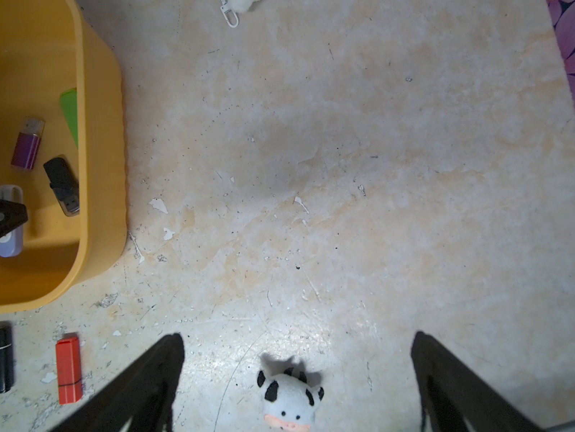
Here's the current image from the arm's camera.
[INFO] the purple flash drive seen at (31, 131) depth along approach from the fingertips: 0.18 m.
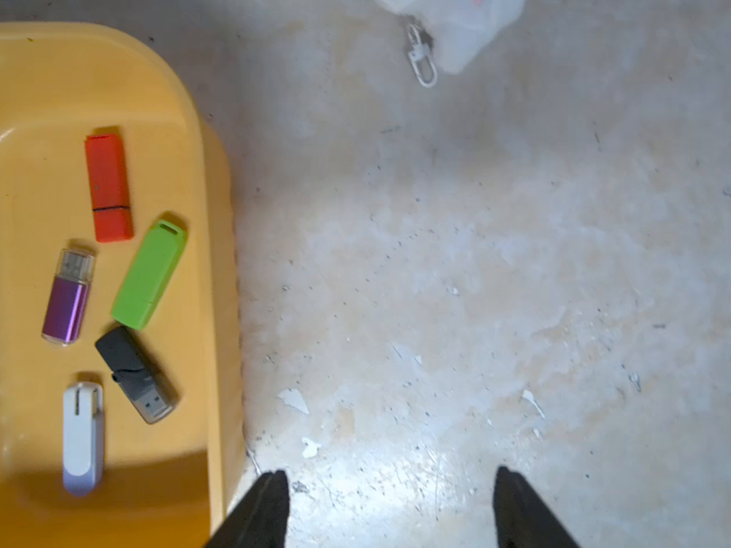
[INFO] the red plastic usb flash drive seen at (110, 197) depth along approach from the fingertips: 0.15 m.
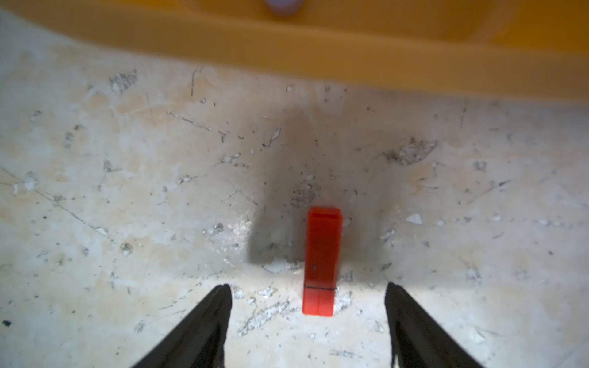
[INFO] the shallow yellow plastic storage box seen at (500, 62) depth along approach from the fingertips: 0.04 m.
